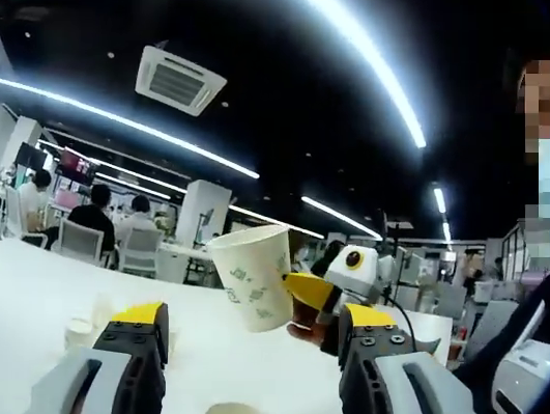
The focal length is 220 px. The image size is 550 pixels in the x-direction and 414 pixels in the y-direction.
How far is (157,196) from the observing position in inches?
201.41

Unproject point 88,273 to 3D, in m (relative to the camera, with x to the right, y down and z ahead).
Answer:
(-0.761, 0.277, 0.631)

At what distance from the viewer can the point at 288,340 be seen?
629mm

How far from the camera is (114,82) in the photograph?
6.695 feet

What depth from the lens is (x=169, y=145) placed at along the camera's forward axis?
3.964 meters

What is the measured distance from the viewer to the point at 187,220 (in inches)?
187.62

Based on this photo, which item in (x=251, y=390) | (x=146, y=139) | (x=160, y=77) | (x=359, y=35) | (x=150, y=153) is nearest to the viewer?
(x=251, y=390)

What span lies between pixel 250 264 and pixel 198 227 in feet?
14.887

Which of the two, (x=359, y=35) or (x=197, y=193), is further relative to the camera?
(x=197, y=193)

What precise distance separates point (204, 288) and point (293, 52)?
2007 millimetres

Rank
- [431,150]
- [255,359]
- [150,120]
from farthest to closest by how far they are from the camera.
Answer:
[150,120] > [431,150] > [255,359]

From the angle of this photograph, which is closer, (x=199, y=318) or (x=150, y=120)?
(x=199, y=318)

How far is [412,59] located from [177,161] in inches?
193.43

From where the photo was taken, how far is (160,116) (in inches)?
114.21

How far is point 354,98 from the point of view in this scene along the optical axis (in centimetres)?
203.6

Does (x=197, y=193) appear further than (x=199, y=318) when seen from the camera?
Yes

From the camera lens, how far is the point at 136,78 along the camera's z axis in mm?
2019

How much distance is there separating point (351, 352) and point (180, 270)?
9.898 ft

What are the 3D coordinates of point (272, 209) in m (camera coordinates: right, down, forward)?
(-0.051, 0.052, 5.364)

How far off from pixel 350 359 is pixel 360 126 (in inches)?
110.74

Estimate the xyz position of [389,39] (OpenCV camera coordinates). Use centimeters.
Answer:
(98.0, -135.3, 122.4)

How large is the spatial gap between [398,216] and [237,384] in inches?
215.83

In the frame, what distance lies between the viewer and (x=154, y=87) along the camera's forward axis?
2.059 metres
